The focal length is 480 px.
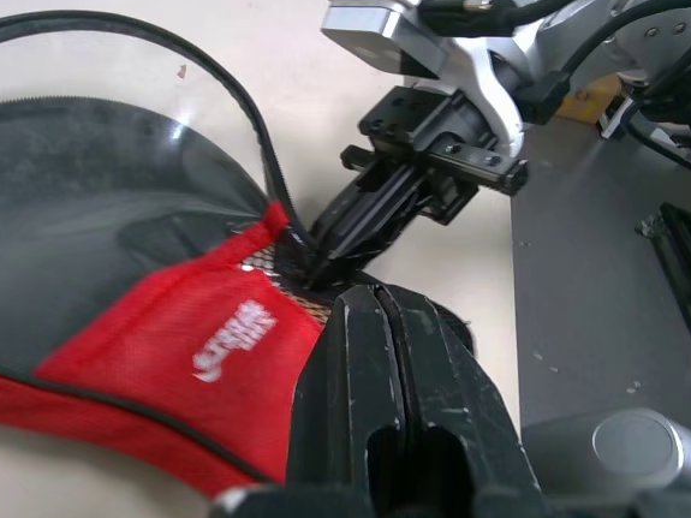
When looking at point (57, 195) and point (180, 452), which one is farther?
point (57, 195)

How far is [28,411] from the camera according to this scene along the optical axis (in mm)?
138

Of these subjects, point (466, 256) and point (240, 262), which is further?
point (466, 256)

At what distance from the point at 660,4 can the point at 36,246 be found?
10.60 inches

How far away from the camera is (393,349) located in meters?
0.071

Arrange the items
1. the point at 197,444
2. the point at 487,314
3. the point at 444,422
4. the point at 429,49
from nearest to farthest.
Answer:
the point at 444,422, the point at 197,444, the point at 429,49, the point at 487,314

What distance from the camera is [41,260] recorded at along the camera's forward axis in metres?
0.171

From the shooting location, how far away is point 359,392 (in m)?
0.062

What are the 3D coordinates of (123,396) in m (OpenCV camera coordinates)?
(-0.068, 0.042, 0.143)

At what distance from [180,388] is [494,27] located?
6.15 inches

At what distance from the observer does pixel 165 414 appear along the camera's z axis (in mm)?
144

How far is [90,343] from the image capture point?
15.3cm

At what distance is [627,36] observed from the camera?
21.7 centimetres

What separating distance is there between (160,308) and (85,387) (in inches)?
1.45

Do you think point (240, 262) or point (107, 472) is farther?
point (240, 262)

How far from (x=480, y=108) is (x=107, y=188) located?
167mm

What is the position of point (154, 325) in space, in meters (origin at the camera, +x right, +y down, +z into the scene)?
(-0.067, 0.023, 0.164)

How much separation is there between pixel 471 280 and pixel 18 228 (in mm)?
224

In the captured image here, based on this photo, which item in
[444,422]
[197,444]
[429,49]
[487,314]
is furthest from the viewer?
[487,314]

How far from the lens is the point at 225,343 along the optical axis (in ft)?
0.549

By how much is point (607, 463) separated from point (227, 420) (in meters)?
0.295

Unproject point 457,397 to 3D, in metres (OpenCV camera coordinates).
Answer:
(0.015, 0.019, 0.064)

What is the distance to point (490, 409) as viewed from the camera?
0.210ft
